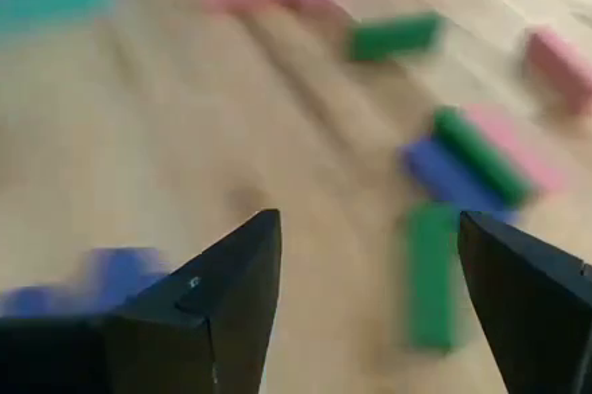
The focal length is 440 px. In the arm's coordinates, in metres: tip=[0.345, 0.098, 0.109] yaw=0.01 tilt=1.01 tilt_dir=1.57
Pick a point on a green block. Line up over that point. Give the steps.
Green block: pixel (431, 273)
Spot straight below the gripper: (361, 347)
Error right in the image ≈ 0.034 m
Error up in the image ≈ 0.032 m
Image right, in the arm's axes = (cos(yaw), sin(yaw)) = (cos(0.01), sin(0.01)) = (1.000, 0.010)
Image up, in the arm's axes = (-sin(yaw), cos(yaw)) = (-0.010, 1.000)
Move = error right · image right + error up · image up = 0.034 · (1.000, 0.010) + 0.032 · (-0.010, 1.000) = (0.034, 0.032) m
Target = tip + move = (0.345, 0.098) + (0.034, 0.032) = (0.379, 0.130) m
Length of the move = √(0.034² + 0.032²) = 0.047 m
Lined up before the move (within 0.02 m)? 0.047 ≥ 0.02, so no
